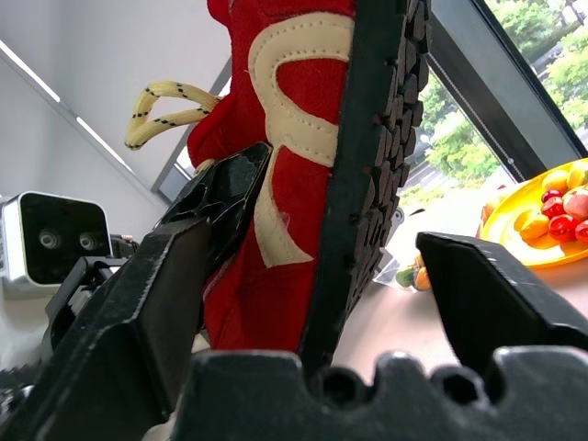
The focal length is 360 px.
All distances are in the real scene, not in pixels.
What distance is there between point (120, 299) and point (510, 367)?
0.063 meters

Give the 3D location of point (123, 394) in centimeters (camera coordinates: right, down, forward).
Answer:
(-3.0, 3.1, 6.4)

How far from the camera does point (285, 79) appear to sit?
9.7cm

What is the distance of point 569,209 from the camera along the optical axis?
1.296 ft

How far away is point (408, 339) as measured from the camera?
48.4cm

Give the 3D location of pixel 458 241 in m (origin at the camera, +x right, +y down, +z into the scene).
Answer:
(0.040, 0.005, 0.085)

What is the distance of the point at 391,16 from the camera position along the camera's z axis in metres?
0.083

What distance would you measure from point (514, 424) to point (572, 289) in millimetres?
399

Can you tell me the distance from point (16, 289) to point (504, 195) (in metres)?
0.566

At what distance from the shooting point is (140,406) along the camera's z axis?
0.068m

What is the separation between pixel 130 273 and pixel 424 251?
7.5 cm

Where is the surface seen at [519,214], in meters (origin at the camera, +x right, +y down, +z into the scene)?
(0.307, -0.007, 0.480)

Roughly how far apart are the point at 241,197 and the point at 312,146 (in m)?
0.034

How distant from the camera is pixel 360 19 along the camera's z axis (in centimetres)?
8.4

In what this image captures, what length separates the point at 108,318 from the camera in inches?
2.43

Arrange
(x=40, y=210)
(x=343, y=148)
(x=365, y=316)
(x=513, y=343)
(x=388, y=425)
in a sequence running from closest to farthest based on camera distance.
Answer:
(x=388, y=425)
(x=513, y=343)
(x=343, y=148)
(x=40, y=210)
(x=365, y=316)

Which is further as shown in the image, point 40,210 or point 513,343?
point 40,210

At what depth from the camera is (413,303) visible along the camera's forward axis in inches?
21.02

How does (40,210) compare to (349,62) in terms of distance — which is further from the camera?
(40,210)

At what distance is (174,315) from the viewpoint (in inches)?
2.90

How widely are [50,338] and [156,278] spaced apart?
0.086 m

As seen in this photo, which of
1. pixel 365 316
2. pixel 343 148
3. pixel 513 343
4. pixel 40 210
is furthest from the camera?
pixel 365 316
